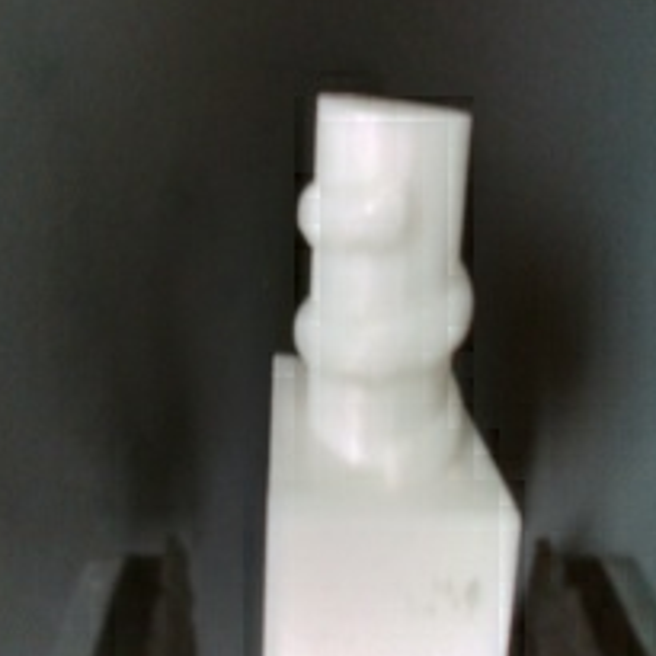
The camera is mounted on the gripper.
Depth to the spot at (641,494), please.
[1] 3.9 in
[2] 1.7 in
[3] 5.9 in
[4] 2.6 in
1
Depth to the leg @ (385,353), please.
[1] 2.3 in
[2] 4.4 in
1
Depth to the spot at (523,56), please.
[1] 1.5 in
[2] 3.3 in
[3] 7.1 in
2
